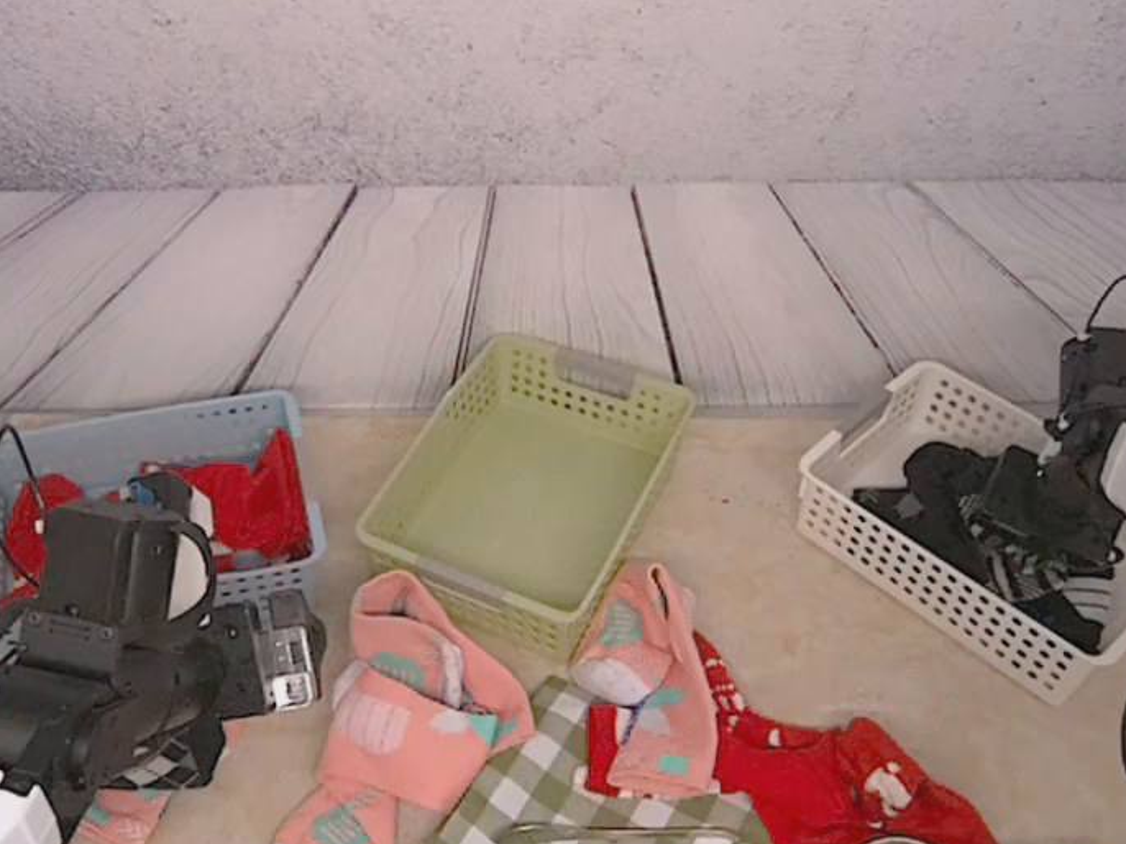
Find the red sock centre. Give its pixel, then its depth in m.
(813, 800), 0.916 m
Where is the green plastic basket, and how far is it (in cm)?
(521, 477), 119.6 cm
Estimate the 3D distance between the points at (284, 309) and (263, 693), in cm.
57.4
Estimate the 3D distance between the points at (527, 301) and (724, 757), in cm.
47.7
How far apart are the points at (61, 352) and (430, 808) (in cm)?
61.0
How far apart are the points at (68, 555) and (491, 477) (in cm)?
64.8
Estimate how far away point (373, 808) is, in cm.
95.0
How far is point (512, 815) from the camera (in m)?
0.941
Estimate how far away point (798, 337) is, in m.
1.207
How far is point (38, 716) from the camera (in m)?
0.533
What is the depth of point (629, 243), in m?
1.128
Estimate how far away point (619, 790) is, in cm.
95.1
